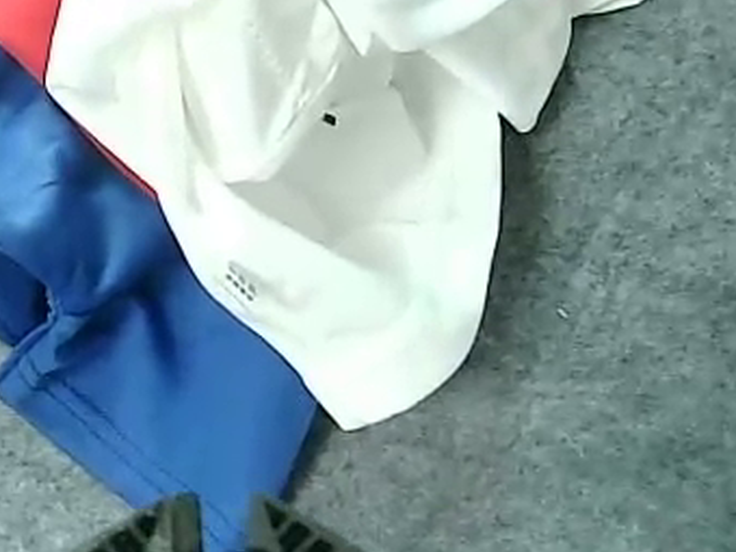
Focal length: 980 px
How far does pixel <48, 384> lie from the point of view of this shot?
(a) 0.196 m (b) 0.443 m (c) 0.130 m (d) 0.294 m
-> d
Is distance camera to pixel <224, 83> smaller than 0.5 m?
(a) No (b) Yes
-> b
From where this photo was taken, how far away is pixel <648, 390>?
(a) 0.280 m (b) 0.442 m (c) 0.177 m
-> a
